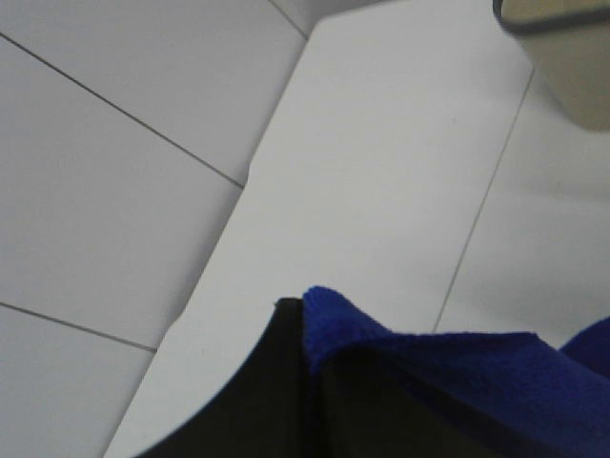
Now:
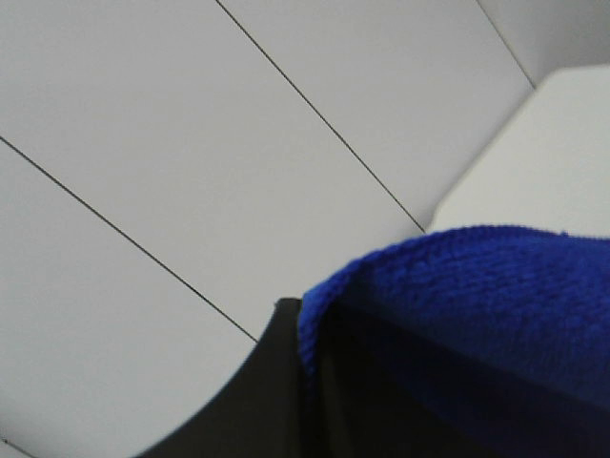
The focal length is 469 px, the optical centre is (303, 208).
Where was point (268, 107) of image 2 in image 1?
[50, 109]
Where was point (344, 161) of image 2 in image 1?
[149, 145]
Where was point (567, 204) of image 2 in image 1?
[340, 141]
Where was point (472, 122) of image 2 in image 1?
[258, 82]
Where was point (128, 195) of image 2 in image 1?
out of view
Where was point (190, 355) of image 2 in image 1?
[45, 372]
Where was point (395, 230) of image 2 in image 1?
[216, 195]
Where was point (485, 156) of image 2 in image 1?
[277, 110]
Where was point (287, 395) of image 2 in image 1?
on the gripper
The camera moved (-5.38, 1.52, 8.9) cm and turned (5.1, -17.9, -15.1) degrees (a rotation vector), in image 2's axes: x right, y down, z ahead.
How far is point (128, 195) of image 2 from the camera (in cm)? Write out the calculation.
Match in image 1: out of view, so can't triangulate
Estimated depth ≈ 80.0 cm
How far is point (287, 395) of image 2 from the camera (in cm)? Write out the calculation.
Match in image 1: it moves with the camera, so can't triangulate
Estimated depth ≈ 7.5 cm
